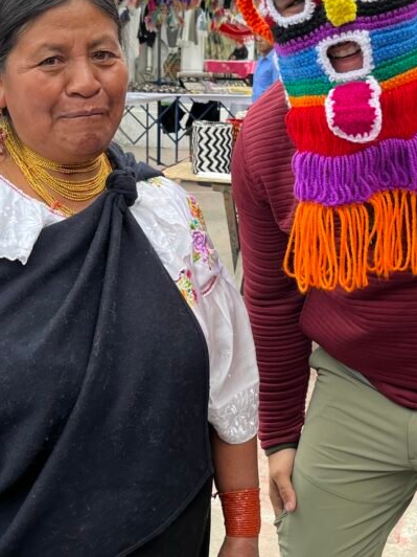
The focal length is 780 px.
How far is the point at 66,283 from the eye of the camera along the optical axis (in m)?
1.19

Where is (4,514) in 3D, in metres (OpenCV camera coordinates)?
(-0.30, 0.35, 1.17)

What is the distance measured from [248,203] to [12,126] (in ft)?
1.77

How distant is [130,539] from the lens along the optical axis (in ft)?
4.07

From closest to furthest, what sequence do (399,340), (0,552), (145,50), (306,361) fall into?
(0,552) → (399,340) → (306,361) → (145,50)

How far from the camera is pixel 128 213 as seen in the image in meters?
1.30

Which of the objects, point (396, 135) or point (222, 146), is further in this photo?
point (222, 146)

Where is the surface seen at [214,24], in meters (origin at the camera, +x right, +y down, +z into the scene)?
(0.09, -3.69, 11.26)

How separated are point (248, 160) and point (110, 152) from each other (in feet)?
1.01

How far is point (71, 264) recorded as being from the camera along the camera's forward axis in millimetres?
1205

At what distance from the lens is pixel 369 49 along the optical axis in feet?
4.17

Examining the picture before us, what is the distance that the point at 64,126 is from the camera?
1251 mm

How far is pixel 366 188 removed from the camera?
135cm

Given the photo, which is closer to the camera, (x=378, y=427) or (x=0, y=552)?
(x=0, y=552)

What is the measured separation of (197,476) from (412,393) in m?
0.48

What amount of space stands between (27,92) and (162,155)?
930cm

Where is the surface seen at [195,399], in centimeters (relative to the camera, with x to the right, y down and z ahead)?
(-2, 20, 131)

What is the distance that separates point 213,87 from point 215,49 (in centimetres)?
374

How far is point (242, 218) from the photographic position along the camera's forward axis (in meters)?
1.68

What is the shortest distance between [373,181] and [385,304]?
25 cm

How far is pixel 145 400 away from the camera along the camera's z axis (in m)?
1.22

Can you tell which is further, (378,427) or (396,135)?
(378,427)

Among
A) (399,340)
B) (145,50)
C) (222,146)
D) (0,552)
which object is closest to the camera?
(0,552)
